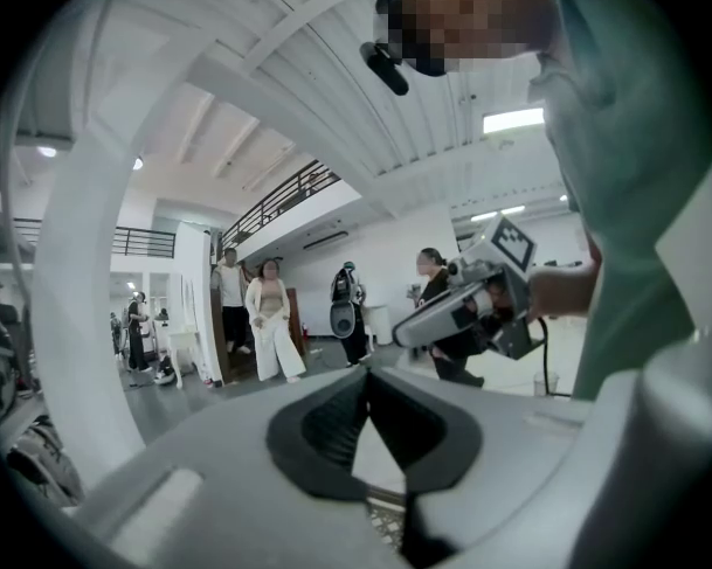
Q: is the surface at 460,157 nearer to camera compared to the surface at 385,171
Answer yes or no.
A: yes
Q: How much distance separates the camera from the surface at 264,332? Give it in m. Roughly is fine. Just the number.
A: 2.0
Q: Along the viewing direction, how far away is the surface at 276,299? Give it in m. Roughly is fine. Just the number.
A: 2.1
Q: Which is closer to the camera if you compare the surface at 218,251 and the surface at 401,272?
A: surface at 401,272
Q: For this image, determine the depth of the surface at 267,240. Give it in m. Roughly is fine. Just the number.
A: 3.6
